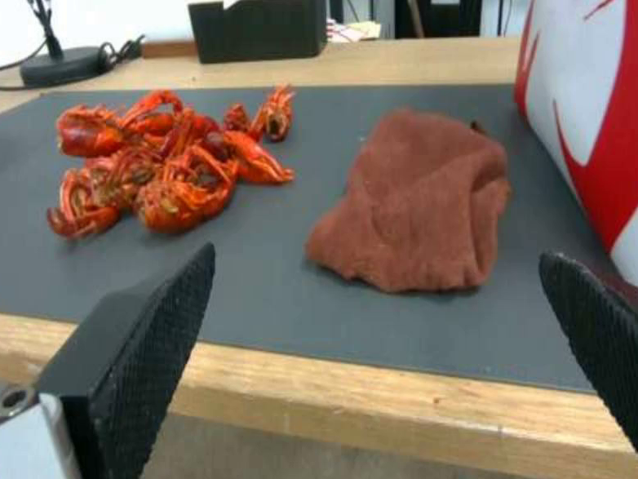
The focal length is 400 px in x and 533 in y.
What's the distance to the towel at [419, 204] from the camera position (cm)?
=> 25.1cm.
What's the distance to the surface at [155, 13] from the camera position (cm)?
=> 86.2cm.
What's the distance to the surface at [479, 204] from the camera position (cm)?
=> 23.1cm.
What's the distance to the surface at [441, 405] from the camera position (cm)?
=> 18.6cm.
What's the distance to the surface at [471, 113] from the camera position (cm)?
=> 45.1cm.
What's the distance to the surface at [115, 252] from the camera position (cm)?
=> 31.3cm.
